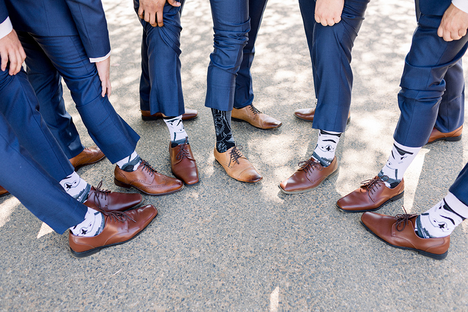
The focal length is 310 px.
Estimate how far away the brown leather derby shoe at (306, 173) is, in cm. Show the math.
Edges: (280, 188), (337, 161)
Actual size across the line of sight ≈ 37.1 cm
Size in pixels = sqrt((337 - 280)^2 + (188 - 161)^2) = 63 px
Depth = focal length * actual size / size in pixels = 310 * 37.1 / 63 = 182.6 cm
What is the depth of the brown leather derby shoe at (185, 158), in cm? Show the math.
Edges: (186, 137), (197, 182)
Actual size across the line of sight ≈ 29.1 cm
Size in pixels = sqrt((197 - 186)^2 + (182 - 137)^2) = 46 px
Depth = focal length * actual size / size in pixels = 310 * 29.1 / 46 = 196.1 cm
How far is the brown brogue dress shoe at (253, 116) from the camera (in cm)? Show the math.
Edges: (233, 108), (280, 126)
Actual size across the line of sight ≈ 37.3 cm
Size in pixels = sqrt((280 - 233)^2 + (126 - 108)^2) = 50 px
Depth = focal length * actual size / size in pixels = 310 * 37.3 / 50 = 231.3 cm
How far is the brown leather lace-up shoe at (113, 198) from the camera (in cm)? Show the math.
Edges: (91, 186), (141, 203)
Actual size across the line of sight ≈ 29.6 cm
Size in pixels = sqrt((141 - 91)^2 + (203 - 186)^2) = 53 px
Depth = focal length * actual size / size in pixels = 310 * 29.6 / 53 = 173.1 cm
